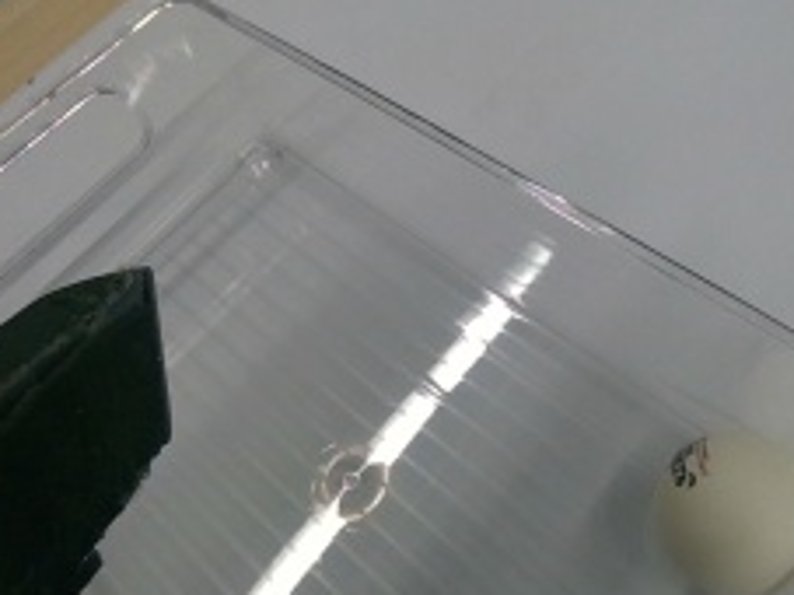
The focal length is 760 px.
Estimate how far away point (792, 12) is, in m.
0.306
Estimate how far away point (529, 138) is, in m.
0.294
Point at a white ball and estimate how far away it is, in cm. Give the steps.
Location: (739, 498)
Endpoints: (736, 435), (736, 593)
Size in pixels = 593 − 435 = 158 px
Actual size ≈ 3.6 cm
Distance from the camera = focal length × actual size ÷ size in pixels = 760 × 3.6 ÷ 158 = 17.3 cm
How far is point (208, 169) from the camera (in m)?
0.308
